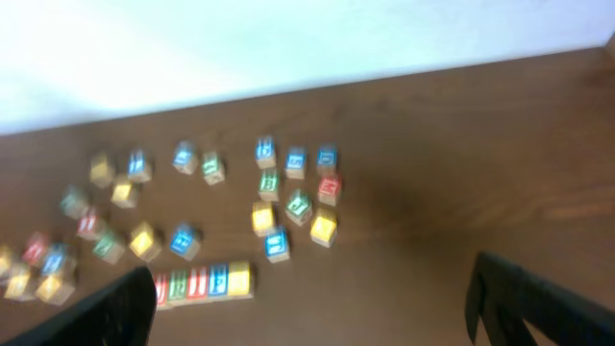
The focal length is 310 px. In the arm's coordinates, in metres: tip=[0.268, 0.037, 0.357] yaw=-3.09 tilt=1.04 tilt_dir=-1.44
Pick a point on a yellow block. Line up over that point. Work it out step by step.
Yellow block: at (237, 267)
Spot straight below the gripper: below the image
Gap right in the image ≈ -0.143 m
Gap up in the image ≈ 0.115 m
Image right, in the arm's axes = (cos(yaw), sin(yaw)) = (cos(-3.09), sin(-3.09)) = (-0.999, -0.052)
Image up, in the arm's axes = (-sin(yaw), cos(yaw)) = (0.052, -0.999)
Move = gap right × image right + gap up × image up = -0.143 × (-0.999, -0.052) + 0.115 × (0.052, -0.999) = (0.149, -0.107) m
Target = tip + move = (0.268, 0.037) + (0.149, -0.107) = (0.417, -0.070) m
Distance to move = √(0.149² + (-0.107)²) = 0.183 m
Lined up before the move (within 0.02 m)? 0.183 ≥ 0.02, so no
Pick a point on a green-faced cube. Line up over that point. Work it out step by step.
Green-faced cube: at (300, 205)
Spot straight below the gripper: below the image
Gap right in the image ≈ -0.053 m
Gap up in the image ≈ 0.209 m
Image right, in the arm's axes = (cos(yaw), sin(yaw)) = (cos(-3.09), sin(-3.09)) = (-0.999, -0.052)
Image up, in the arm's axes = (-sin(yaw), cos(yaw)) = (0.052, -0.999)
Move = gap right × image right + gap up × image up = -0.053 × (-0.999, -0.052) + 0.209 × (0.052, -0.999) = (0.064, -0.206) m
Target = tip + move = (0.268, 0.037) + (0.064, -0.206) = (0.332, -0.169) m
Distance to move = √(0.064² + (-0.206)²) = 0.216 m
Lined up before the move (within 0.02 m)? 0.216 ≥ 0.02, so no
